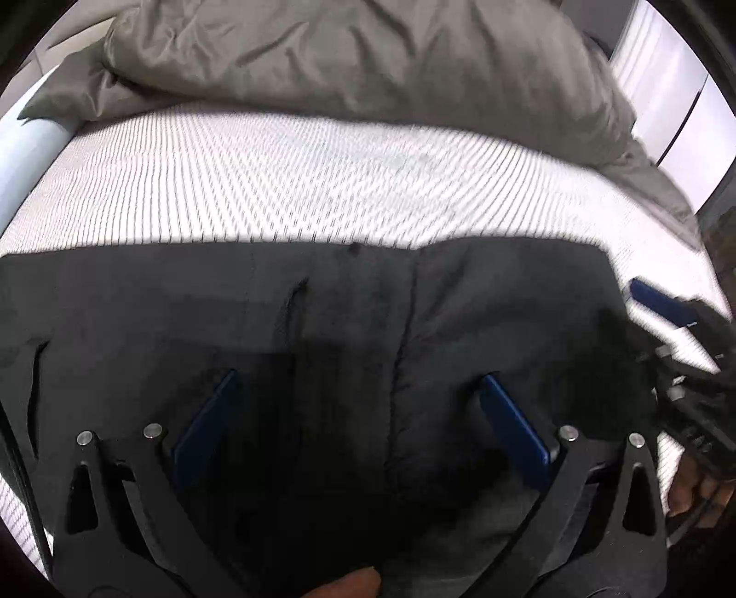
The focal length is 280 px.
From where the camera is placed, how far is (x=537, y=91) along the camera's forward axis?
0.860 feet

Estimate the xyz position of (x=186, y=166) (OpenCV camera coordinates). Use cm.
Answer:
(-20.7, -14.6, 26.0)

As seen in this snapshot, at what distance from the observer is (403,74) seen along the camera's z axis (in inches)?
11.36

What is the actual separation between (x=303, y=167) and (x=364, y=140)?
0.098 m

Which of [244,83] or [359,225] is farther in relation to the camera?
[244,83]

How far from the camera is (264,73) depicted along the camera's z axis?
305 millimetres

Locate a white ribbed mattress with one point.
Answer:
[276, 174]

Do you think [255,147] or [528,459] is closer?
[528,459]

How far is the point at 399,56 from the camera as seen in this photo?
272 millimetres

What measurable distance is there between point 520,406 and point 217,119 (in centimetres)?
47.2

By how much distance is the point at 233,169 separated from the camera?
0.869ft

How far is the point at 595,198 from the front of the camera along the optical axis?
0.349 m

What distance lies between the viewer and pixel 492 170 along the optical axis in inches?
12.75

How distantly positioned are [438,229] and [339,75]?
26.1cm

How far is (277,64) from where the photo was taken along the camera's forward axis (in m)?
0.298

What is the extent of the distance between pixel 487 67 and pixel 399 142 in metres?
0.170

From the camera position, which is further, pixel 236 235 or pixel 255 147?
pixel 255 147

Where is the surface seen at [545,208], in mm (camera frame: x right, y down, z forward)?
(237, -108, 303)
